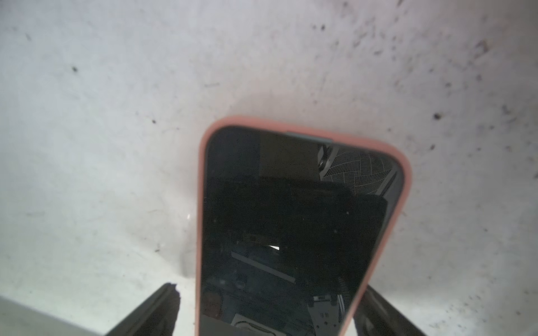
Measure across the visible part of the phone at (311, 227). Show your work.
Physical span: about 8.2 cm
Edges: (197, 225), (392, 229)
Span in pixels = sqrt((392 - 197)^2 + (229 - 225)^2) = 195 px
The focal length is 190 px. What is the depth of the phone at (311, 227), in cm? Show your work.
Distance from the camera = focal length * physical span / span in pixels = 190 * 8.2 / 195 = 8.0 cm
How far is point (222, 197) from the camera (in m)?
0.078
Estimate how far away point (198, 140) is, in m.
0.073
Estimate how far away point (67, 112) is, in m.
0.075
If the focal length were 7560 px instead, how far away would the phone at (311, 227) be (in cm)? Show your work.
Distance from the camera = focal length * physical span / span in pixels = 7560 * 8.2 / 195 = 317.9 cm
